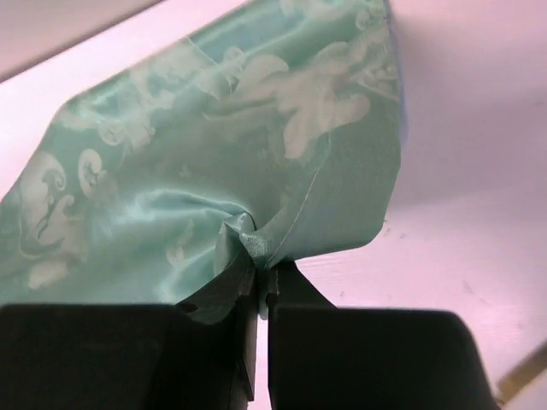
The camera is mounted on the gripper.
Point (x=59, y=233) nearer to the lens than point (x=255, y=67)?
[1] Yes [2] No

2

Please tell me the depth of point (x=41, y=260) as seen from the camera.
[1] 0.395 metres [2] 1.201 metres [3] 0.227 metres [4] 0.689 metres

1

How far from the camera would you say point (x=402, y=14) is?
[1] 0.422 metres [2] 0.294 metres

2

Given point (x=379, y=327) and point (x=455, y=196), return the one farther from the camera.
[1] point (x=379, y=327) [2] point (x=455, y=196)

2

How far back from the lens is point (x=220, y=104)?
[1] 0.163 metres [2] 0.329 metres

2

